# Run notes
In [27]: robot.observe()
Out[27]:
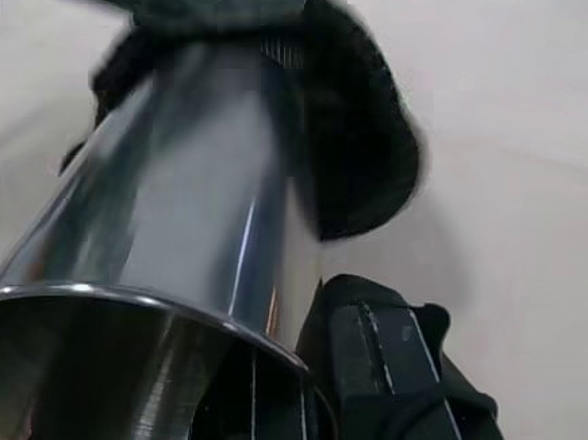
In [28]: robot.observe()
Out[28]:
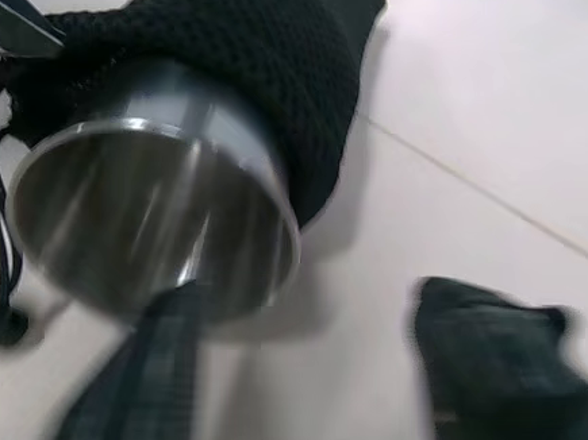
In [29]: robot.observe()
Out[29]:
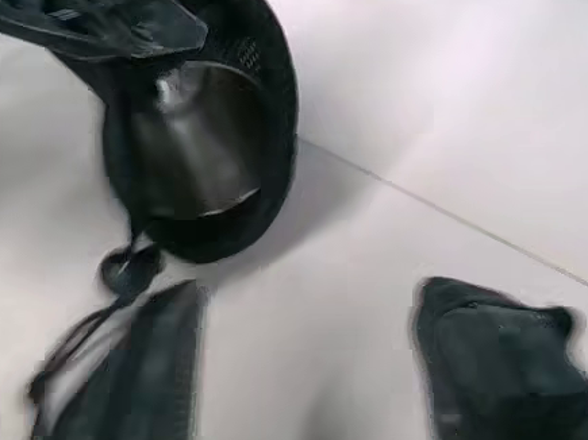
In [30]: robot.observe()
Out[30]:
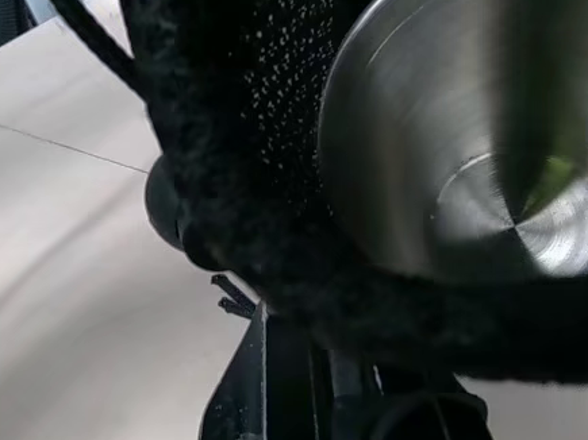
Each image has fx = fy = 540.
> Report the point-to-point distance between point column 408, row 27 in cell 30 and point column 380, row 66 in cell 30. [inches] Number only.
0.3
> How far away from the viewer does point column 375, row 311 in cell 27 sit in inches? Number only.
3.0
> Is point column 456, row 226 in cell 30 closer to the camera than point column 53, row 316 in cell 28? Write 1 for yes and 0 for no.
1
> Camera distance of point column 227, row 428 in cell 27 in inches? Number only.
2.4
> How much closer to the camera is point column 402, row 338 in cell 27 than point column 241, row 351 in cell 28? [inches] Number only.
2.3
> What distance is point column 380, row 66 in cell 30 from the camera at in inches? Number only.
3.4
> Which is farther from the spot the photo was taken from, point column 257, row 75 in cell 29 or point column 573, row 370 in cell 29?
point column 257, row 75 in cell 29
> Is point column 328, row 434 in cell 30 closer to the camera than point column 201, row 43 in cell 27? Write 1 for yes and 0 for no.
1
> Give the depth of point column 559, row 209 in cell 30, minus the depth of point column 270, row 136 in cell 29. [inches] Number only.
-3.2
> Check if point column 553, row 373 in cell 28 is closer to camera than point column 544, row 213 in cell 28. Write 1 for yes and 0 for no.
1
